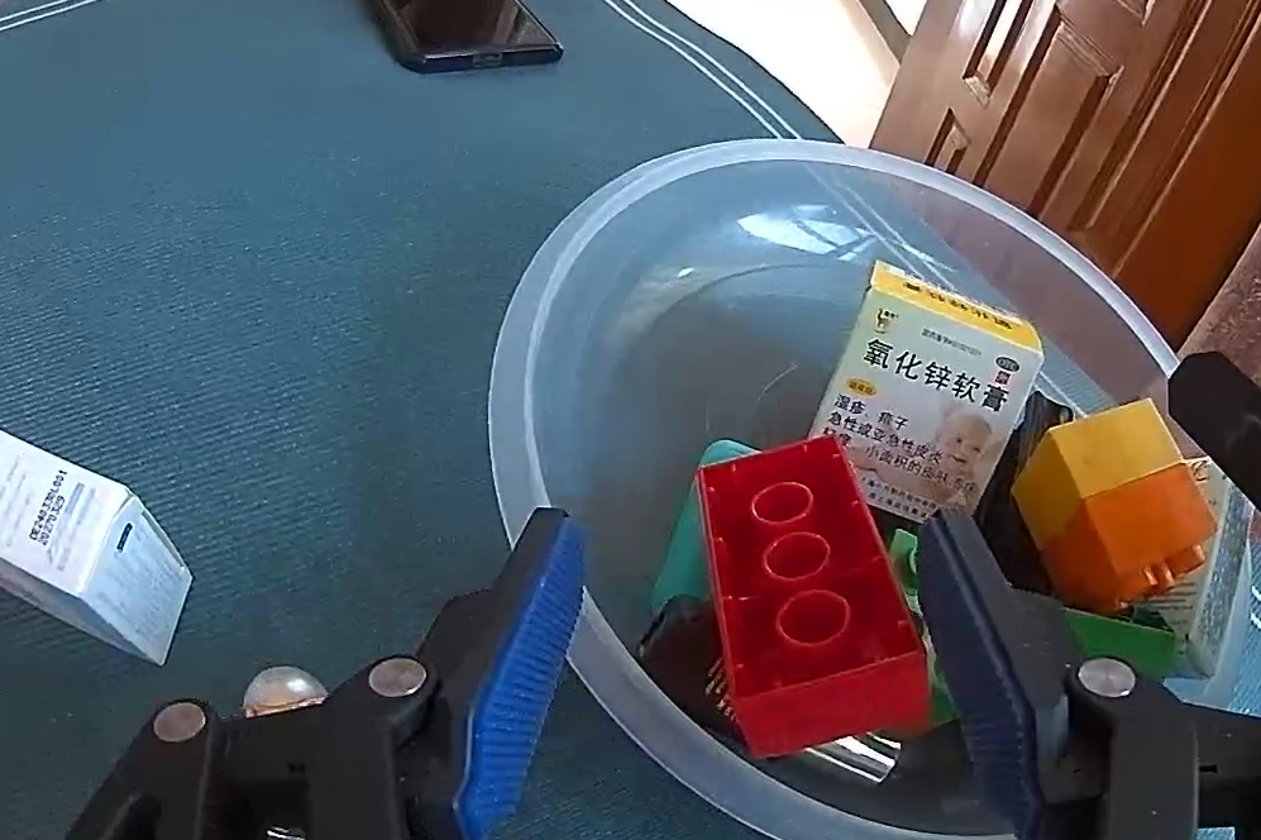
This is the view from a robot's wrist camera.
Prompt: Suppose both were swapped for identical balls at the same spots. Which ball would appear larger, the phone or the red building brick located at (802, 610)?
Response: The red building brick.

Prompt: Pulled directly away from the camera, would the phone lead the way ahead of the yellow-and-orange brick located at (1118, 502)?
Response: Yes.

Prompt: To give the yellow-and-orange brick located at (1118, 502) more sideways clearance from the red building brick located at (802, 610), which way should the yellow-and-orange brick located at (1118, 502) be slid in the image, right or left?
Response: Right.

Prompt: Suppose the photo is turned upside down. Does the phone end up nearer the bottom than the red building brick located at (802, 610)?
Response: Yes.

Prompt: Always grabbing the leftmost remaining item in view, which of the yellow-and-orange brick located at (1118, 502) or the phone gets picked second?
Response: The yellow-and-orange brick.

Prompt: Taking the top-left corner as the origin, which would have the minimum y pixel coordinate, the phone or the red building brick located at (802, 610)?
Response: The phone.

